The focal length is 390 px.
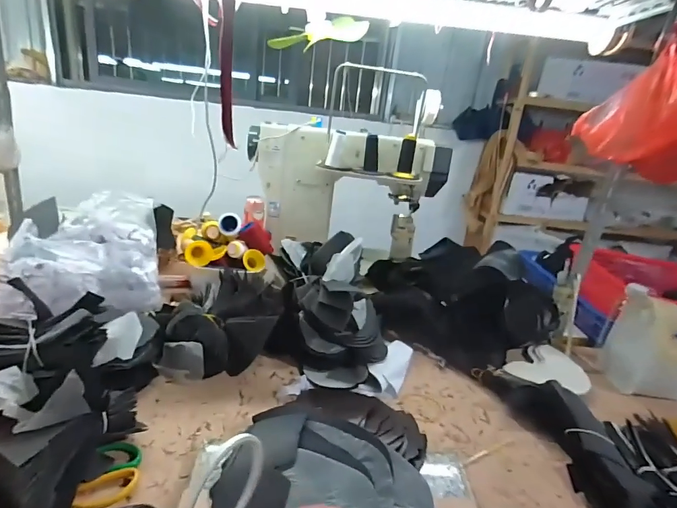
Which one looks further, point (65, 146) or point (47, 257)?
point (65, 146)

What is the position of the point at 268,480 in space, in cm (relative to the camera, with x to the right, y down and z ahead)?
(-8.9, 28.9, 49.1)

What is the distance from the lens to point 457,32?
2076 millimetres

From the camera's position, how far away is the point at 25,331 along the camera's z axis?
56.7 centimetres

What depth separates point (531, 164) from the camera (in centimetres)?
216.3

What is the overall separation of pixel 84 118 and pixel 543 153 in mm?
2201

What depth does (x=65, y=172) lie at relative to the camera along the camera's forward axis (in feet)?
4.59

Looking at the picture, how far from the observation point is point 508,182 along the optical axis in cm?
216.6

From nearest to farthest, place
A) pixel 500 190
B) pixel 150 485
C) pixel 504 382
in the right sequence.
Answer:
pixel 150 485, pixel 504 382, pixel 500 190

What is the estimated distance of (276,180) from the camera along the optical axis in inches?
45.24

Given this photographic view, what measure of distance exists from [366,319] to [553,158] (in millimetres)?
1769

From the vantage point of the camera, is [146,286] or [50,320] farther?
[146,286]

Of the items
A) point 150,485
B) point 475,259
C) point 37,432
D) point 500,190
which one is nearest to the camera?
point 37,432

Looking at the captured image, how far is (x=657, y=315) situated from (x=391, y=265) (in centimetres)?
56.8

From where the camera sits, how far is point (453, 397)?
0.76m

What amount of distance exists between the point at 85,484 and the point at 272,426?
240 millimetres

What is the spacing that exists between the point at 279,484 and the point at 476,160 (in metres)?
2.10

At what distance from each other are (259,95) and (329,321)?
1.96 metres

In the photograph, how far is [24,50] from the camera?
2123 mm

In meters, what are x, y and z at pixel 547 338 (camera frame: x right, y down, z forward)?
(0.501, 0.203, 0.932)

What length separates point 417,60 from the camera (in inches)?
89.26

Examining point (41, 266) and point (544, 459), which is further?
point (41, 266)

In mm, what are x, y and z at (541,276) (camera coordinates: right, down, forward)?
(677, 75, 1294)
